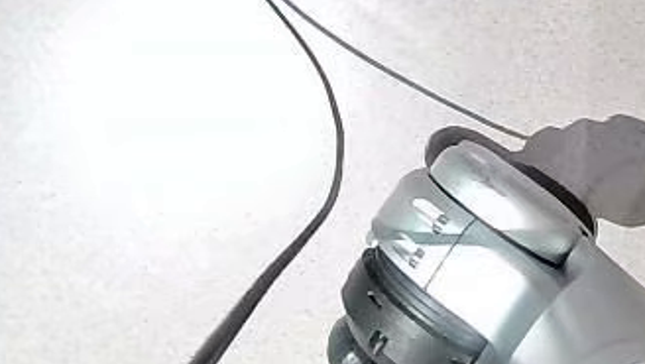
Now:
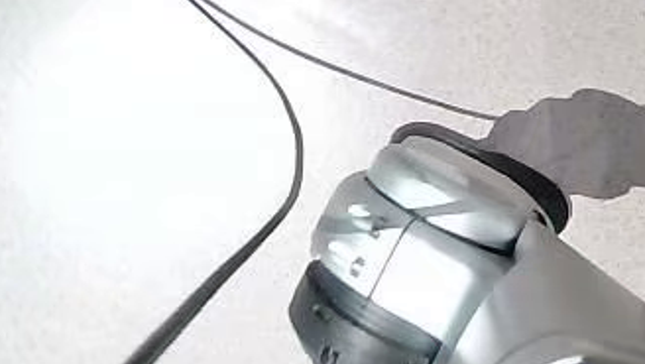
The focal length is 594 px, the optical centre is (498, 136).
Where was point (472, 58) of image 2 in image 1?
[518, 70]
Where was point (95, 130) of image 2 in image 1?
[148, 97]
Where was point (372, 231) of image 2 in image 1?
[434, 226]
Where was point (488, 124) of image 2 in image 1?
[522, 138]
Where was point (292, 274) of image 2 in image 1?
[317, 260]
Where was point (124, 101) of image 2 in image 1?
[180, 72]
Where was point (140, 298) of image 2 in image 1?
[169, 264]
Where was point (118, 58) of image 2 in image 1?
[180, 30]
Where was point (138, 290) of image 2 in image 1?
[168, 256]
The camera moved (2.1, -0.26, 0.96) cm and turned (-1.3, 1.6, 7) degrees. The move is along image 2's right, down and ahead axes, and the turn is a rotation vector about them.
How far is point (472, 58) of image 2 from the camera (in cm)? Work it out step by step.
In image 1: (518, 70)
Lens distortion: small
With the camera's turn undone = (518, 70) rotated by (1.3, -1.6, -7) degrees = (492, 55)
Disparity in x = 492 - 472 = 20 px
Pixels from centre = 492 - 498 = -6 px
Depth = (focal length * move right - pixels from centre * move ahead) / disparity = (594 * 2.1 - (-6) * 0.96) / 20 = (1247.4 - (-5.76)) / 20 = 1253.16 / 20 = 62.7 cm
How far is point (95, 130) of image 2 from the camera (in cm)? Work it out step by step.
In image 1: (148, 97)
Lens distortion: too large to triangulate
Depth: about 60.6 cm
